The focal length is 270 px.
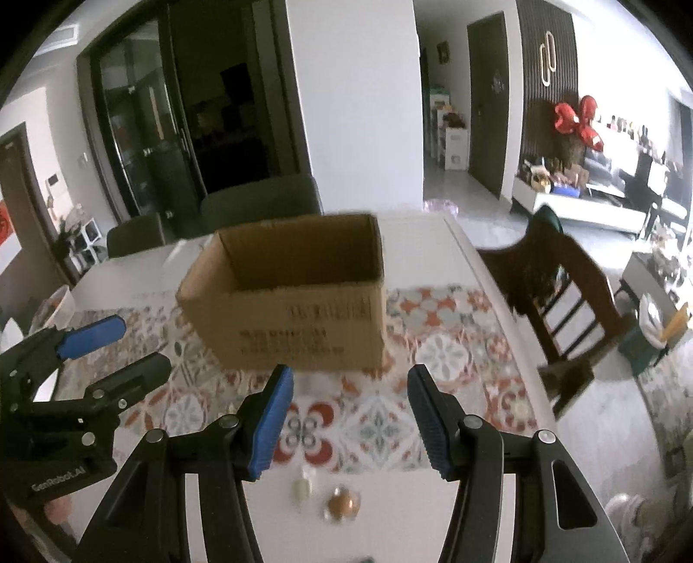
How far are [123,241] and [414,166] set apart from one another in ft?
4.605

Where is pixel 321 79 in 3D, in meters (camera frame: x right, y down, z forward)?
(-0.140, -1.031, 0.944)

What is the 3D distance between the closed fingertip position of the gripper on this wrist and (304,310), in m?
0.136

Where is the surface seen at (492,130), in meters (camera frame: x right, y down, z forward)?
(1.516, -1.793, 2.142)

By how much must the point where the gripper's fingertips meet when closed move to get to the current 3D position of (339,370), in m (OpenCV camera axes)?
(-0.016, 0.056, 0.207)

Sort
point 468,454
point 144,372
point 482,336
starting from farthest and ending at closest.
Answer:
1. point 482,336
2. point 144,372
3. point 468,454

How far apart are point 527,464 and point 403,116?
1409mm

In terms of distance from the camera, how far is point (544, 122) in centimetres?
147.8

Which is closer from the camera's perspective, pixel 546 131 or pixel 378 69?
pixel 378 69

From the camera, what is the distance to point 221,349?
12.43 inches

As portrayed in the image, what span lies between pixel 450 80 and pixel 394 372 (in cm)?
412.0

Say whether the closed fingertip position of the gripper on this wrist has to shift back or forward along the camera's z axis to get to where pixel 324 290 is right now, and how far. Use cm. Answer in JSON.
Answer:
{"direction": "forward", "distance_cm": 10.6}

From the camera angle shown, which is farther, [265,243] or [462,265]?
[462,265]

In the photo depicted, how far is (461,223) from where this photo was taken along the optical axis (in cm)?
206.1

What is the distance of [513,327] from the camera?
357 mm

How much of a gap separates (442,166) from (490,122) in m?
1.108

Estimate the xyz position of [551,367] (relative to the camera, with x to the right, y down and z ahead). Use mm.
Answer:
(318, 109, 325)

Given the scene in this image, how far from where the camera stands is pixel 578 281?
14.86 inches

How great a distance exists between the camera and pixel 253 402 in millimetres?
90

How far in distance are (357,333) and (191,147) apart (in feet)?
5.392

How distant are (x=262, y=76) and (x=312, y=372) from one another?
154.2cm

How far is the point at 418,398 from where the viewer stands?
0.324ft

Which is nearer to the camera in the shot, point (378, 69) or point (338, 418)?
point (338, 418)

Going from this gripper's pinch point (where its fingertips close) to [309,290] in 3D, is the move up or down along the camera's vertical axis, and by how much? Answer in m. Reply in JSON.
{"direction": "up", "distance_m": 0.044}

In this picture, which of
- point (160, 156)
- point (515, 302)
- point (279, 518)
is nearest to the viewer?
point (279, 518)

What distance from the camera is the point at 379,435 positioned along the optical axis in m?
0.274

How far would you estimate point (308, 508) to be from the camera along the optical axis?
215mm
